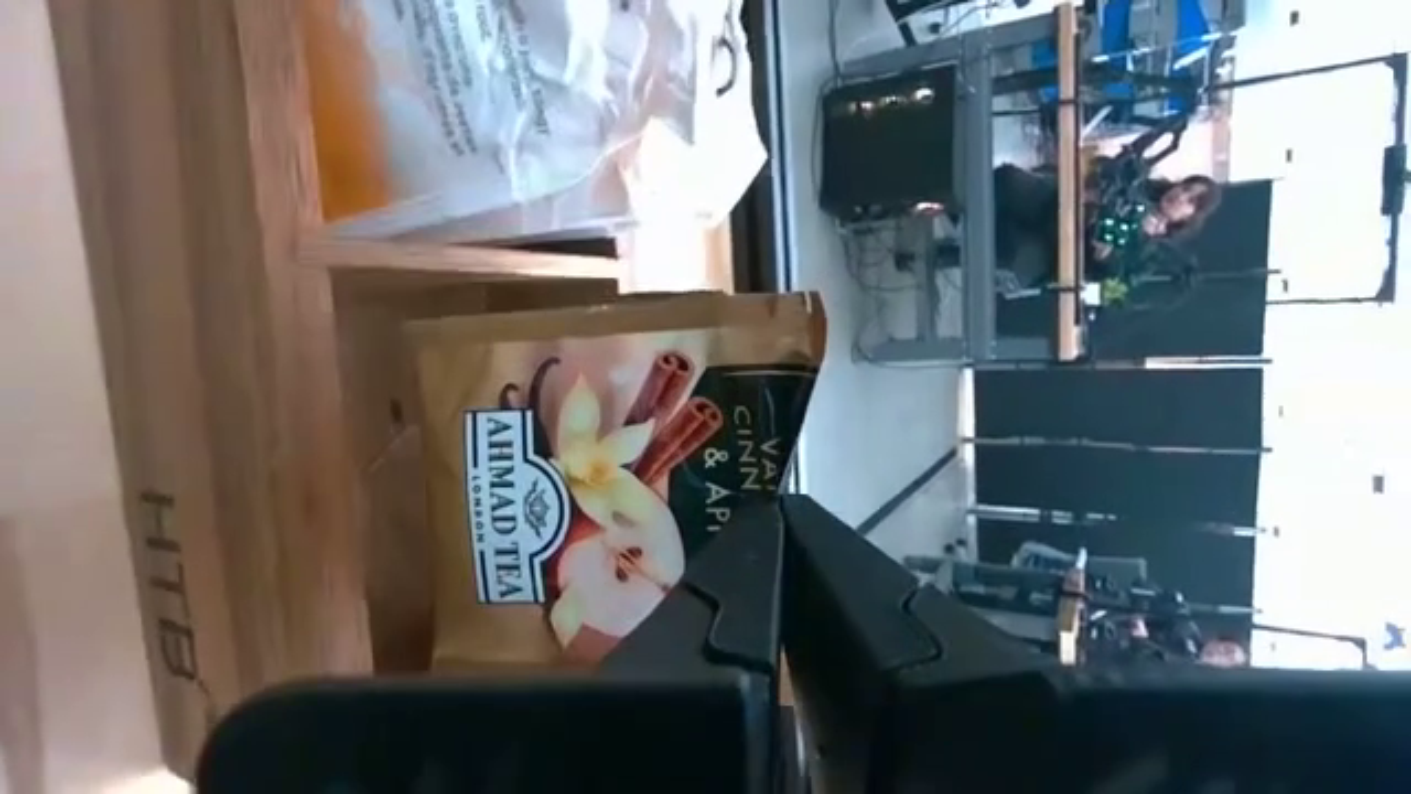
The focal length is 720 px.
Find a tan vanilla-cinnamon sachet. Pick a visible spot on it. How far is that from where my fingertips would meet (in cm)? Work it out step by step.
Where the fingertips would meet: at (788, 520), depth ~ 10.9 cm
Tan vanilla-cinnamon sachet: at (614, 411), depth ~ 11.6 cm
Forward = object depth - fingertip depth = 11.6 - 10.9 = 0.7 cm
Right of the fingertips ~ -2.8 cm
Down from the fingertips ~ -1.6 cm
Total distance = sqrt(forward**2 + right**2 + down**2) = sqrt(0.7**2 + (-2.8)**2 + (-1.6)**2) = 3.3 cm
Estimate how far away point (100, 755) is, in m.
0.115
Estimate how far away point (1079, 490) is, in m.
3.703
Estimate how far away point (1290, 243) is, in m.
3.048
